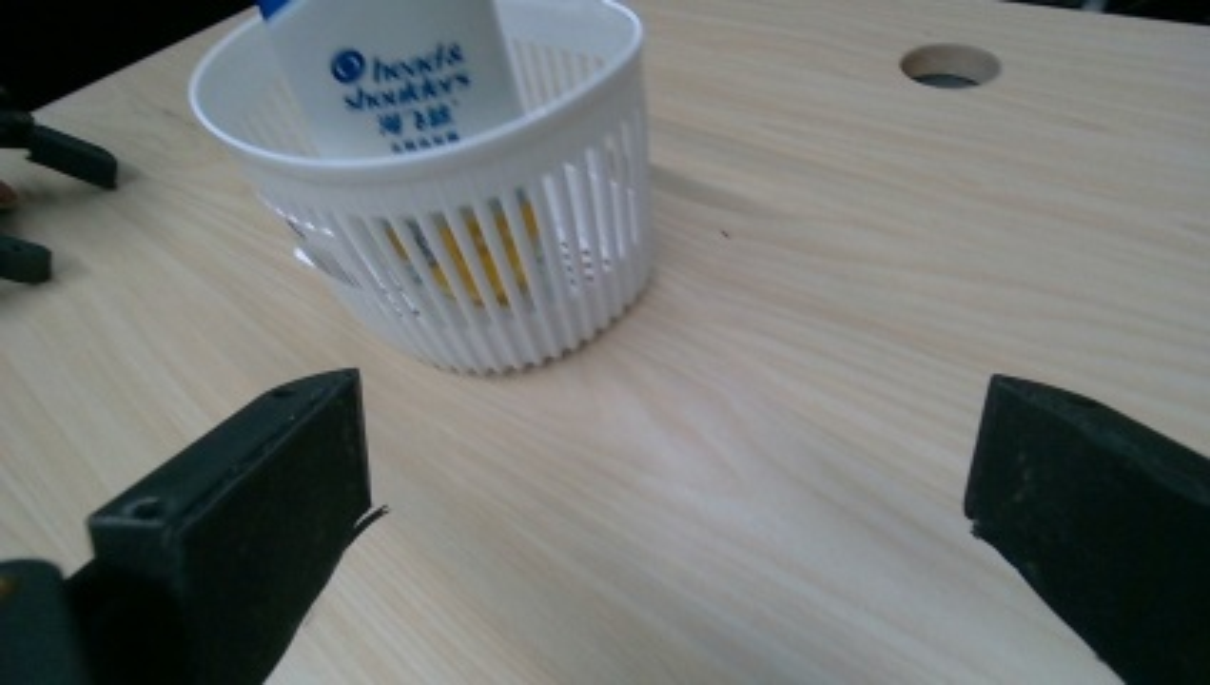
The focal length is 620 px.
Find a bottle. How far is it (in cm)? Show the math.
Pixel: (398, 69)
Endpoints: (286, 78), (512, 78)
Size in the image = 512 - 286 = 226 px
True size: about 5.7 cm
Distance = focal length * true size / size in the image = 620 * 5.7 / 226 = 15.6 cm
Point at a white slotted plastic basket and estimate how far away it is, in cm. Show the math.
Pixel: (478, 238)
Endpoints: (266, 203), (647, 176)
Size in the image = sqrt((647 - 266)^2 + (203 - 176)^2) = 382 px
True size: about 12.2 cm
Distance = focal length * true size / size in the image = 620 * 12.2 / 382 = 19.8 cm
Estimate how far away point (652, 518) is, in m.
0.20
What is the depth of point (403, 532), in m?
0.20
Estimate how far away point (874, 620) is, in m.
0.17
